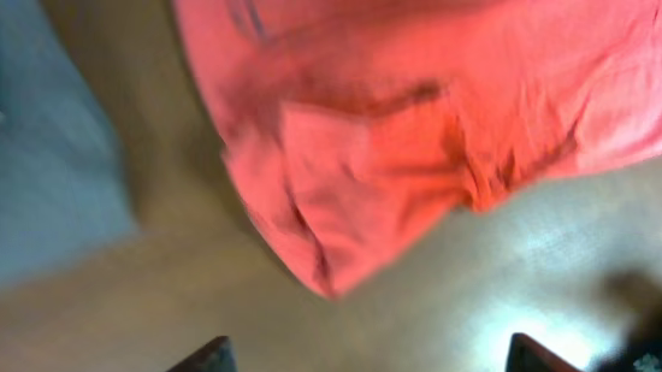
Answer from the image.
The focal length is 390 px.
Depth from the camera, the blue-grey garment located at (58, 206) as reference: is the red fabric located at (401, 107) closer or farther?
=> farther
answer left or right: which way must the blue-grey garment located at (58, 206) move to be horizontally centred in the image?
=> right
Keeping the blue-grey garment located at (58, 206) where it is, which way must the red fabric located at (401, 107) be moved to reach it, right or left?
=> left
If the blue-grey garment located at (58, 206) were slid to the red fabric located at (401, 107), which way would it move in the image, down or up?
=> up
